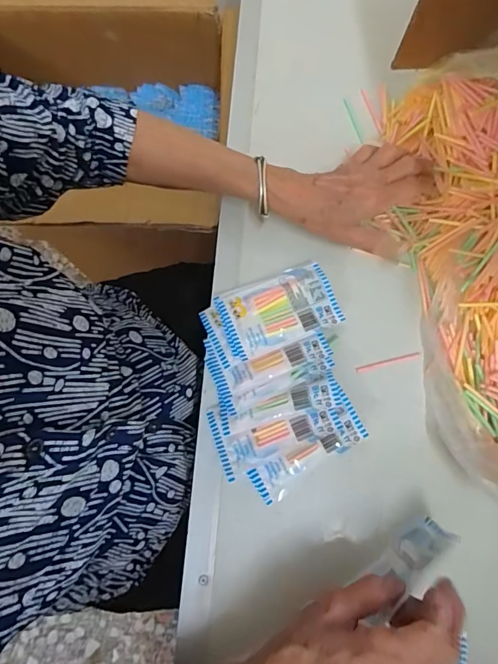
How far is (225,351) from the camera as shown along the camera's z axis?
1.318 ft

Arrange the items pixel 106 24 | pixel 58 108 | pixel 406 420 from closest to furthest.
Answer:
pixel 58 108
pixel 406 420
pixel 106 24

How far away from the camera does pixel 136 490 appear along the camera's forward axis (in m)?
0.42

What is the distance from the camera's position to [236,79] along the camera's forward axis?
2.228ft

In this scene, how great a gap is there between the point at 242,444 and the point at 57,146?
0.28 meters

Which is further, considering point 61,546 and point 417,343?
point 417,343

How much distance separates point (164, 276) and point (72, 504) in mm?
343

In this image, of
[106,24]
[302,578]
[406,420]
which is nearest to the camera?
[302,578]

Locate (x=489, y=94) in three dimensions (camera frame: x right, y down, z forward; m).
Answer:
(0.248, -0.245, 0.416)

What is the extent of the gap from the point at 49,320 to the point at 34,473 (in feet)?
0.32

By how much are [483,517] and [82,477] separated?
0.33 metres

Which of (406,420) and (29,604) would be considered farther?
(406,420)

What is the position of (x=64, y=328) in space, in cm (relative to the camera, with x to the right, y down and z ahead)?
(-12.9, -0.4, 31.7)

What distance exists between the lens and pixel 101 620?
3.180ft

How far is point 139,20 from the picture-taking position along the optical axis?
2.173 ft

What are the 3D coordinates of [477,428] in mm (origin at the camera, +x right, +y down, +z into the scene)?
(201, 82, 370)

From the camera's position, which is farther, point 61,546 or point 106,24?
point 106,24

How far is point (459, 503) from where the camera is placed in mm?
376

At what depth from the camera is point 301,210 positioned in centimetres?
38.4

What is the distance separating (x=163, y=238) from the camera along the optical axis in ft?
2.54

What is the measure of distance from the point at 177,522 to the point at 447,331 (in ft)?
1.14

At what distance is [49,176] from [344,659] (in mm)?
392

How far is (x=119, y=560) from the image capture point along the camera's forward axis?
0.43 metres
